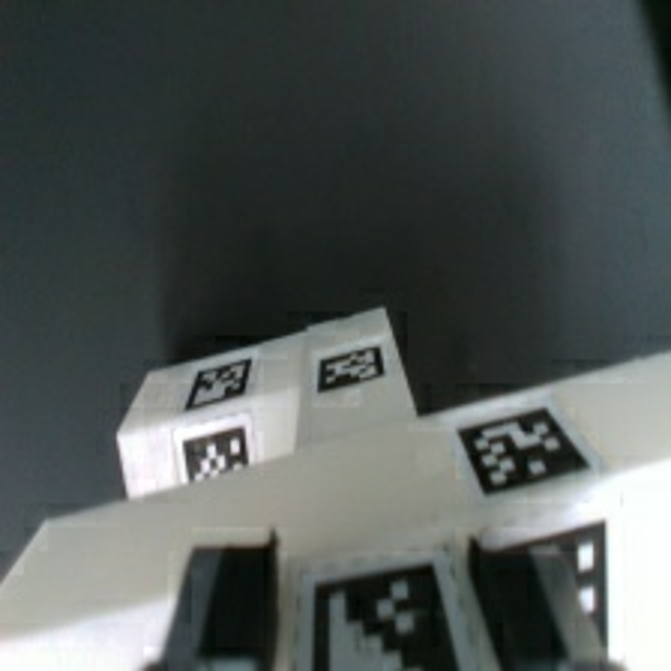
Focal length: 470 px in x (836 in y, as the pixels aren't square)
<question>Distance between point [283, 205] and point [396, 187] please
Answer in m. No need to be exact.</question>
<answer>0.05</answer>
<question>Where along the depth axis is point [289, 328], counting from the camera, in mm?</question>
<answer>197</answer>
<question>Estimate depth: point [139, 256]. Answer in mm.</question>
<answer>195</answer>
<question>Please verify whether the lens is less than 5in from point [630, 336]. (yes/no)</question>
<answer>no</answer>
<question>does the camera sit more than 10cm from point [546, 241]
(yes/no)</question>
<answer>yes</answer>
